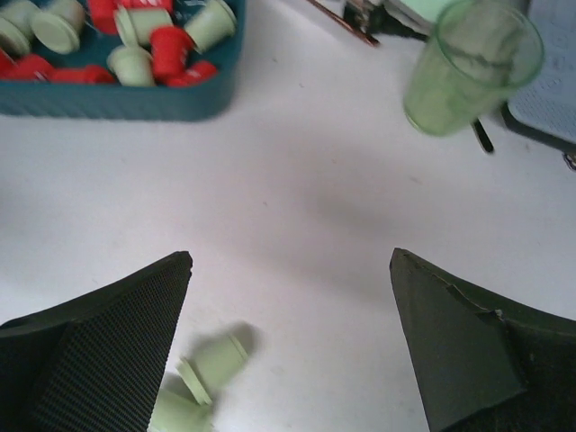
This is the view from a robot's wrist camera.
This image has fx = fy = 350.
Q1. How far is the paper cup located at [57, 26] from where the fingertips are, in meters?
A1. Roughly 0.303 m.

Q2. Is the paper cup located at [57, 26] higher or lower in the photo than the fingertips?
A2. Higher.

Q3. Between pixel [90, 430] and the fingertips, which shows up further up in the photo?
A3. The fingertips.

